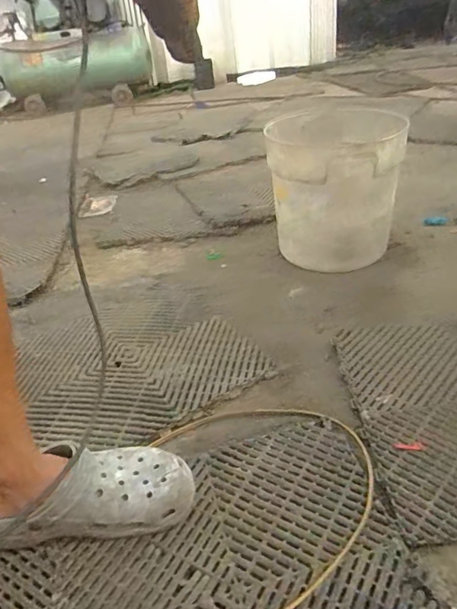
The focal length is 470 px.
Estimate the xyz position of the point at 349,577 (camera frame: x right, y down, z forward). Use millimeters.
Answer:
(135, 303, 523)

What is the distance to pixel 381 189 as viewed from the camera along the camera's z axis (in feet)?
3.350

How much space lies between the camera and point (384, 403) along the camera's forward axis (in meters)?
0.728

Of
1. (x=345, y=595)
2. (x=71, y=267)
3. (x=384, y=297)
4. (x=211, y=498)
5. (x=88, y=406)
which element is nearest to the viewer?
(x=345, y=595)

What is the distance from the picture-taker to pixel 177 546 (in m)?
0.578

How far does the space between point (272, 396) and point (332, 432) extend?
0.125 metres

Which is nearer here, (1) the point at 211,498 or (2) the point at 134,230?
(1) the point at 211,498

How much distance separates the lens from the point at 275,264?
1218mm

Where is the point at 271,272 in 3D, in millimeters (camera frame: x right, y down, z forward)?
(110, -83, 1202)

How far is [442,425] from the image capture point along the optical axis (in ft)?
2.214

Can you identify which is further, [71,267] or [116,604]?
[71,267]

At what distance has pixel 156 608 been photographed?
1.698 feet

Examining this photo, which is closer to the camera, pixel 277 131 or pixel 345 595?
pixel 345 595

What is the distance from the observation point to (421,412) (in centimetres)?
69.8

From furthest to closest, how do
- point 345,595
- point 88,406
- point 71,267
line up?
point 71,267 > point 88,406 > point 345,595

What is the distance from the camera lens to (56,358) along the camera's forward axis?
0.938 m

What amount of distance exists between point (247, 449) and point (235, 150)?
1.580 meters

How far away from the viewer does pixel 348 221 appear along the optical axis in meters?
1.031

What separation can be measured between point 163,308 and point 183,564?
1.853 ft

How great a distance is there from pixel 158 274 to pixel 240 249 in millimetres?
256

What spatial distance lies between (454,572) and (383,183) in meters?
0.744

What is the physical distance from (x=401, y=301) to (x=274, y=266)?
33.5 centimetres

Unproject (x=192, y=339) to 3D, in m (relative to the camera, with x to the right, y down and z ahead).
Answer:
(-0.070, 0.067, 0.906)
